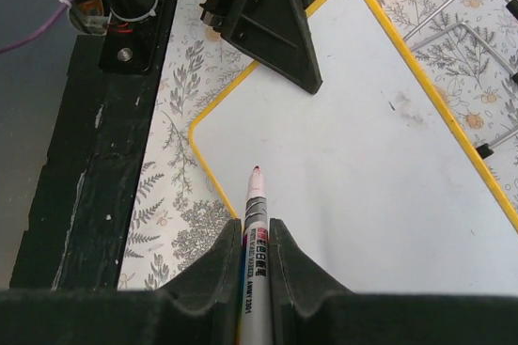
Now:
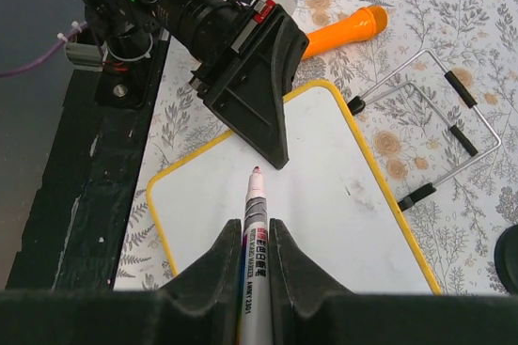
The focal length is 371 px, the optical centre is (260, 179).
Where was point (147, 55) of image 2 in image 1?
[152, 13]
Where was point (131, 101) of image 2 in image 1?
[137, 66]
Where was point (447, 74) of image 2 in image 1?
[510, 4]
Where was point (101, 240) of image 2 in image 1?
[108, 217]
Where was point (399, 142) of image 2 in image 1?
[446, 96]
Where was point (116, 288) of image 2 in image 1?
[123, 268]
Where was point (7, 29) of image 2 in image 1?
out of view
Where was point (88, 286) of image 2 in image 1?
[96, 266]
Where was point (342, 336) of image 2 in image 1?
on the gripper
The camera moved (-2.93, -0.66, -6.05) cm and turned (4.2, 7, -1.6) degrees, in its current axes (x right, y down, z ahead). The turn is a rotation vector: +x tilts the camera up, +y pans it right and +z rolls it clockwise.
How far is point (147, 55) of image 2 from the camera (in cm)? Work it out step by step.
In image 1: (152, 13)
Lens distortion: small
Corrected for the turn = (152, 13) rotated by (-4.2, -7, 1.6) degrees = (109, 35)
Disparity in x = 109 - 147 = -38 px
Pixels from centre = 109 - 260 = -151 px
Depth = (focal length * move right - pixels from centre * move ahead) / disparity = (371 * (-2.93) - (-151) * (-6.05)) / (-38) = (-1087.03 - 913.55) / (-38) = -2000.58 / (-38) = 52.6 cm
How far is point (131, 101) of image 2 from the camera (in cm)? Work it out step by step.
In image 1: (137, 66)
Lens distortion: small
Corrected for the turn = (137, 66) rotated by (-4.2, -7, 1.6) degrees = (90, 86)
Disparity in x = 90 - 131 = -41 px
Pixels from centre = 90 - 260 = -170 px
Depth = (focal length * move right - pixels from centre * move ahead) / disparity = (371 * (-2.93) - (-170) * (-6.05)) / (-41) = (-1087.03 - 1028.5) / (-41) = -2115.53 / (-41) = 51.6 cm
